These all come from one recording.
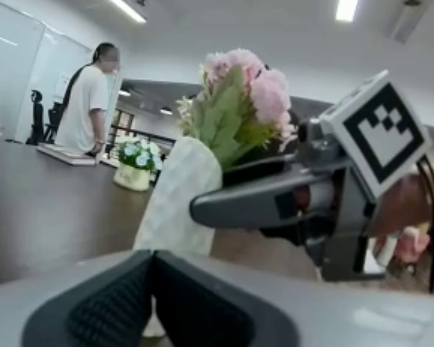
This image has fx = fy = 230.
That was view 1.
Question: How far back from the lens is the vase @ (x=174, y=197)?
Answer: Roughly 7.6 inches from the viewpoint.

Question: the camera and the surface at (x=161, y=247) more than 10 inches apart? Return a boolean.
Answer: false

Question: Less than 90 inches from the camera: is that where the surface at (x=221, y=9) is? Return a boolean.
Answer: false

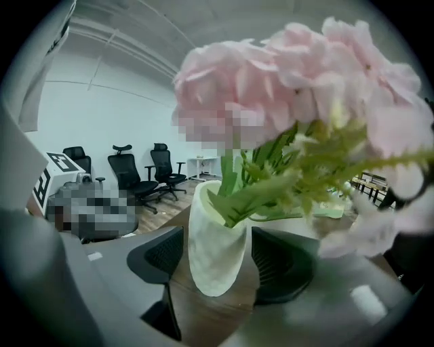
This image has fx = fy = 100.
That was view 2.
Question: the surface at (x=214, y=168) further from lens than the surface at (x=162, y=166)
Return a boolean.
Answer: true

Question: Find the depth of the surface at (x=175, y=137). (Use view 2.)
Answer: 103.5 inches from the camera.

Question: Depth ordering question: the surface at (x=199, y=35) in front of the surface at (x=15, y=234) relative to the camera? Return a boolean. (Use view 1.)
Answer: false

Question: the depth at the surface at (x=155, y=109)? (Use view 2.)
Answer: I'd say 75.1 inches.

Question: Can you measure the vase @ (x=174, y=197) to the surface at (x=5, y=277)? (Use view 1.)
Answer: Estimated: 8.3 inches.

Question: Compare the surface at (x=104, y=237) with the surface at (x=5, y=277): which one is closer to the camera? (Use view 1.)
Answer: I'd say the surface at (x=5, y=277).

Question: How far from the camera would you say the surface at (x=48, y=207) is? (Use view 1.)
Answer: Estimated at 14.4 inches.

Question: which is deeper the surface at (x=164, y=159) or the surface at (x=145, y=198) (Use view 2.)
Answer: The surface at (x=164, y=159) is more distant.

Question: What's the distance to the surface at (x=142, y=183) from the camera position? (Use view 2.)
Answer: Approximately 60.0 inches.

